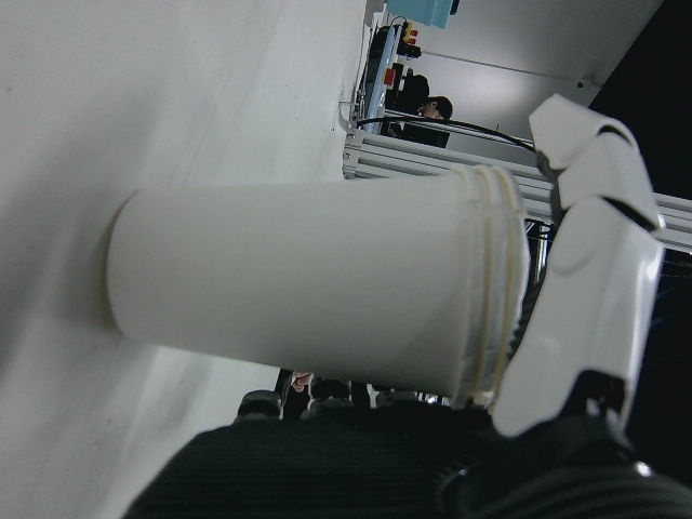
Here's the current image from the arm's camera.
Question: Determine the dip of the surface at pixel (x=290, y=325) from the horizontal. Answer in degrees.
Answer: around 80 degrees

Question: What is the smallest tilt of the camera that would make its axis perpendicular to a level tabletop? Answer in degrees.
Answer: around 86 degrees

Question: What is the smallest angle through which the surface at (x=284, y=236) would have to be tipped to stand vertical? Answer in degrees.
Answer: around 14 degrees

